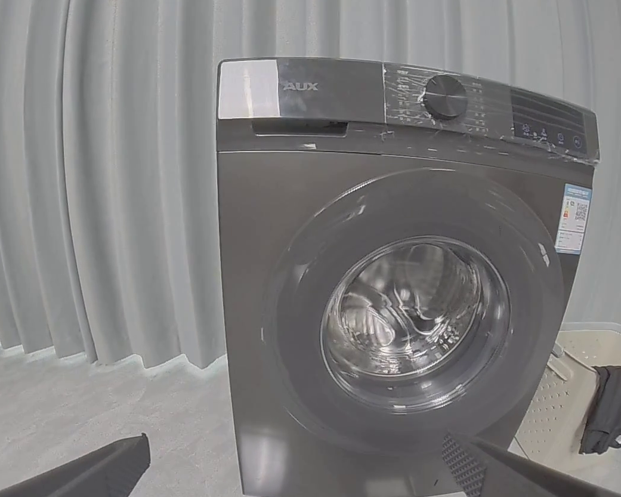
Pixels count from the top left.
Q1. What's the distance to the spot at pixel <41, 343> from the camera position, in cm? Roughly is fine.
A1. About 99 cm

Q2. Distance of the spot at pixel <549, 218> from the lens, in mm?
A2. About 419 mm

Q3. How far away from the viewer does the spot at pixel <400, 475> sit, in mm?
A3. About 537 mm

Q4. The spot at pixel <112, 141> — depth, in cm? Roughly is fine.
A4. About 84 cm

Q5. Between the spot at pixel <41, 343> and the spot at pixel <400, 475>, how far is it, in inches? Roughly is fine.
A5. About 55 in

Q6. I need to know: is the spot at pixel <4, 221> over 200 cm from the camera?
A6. No

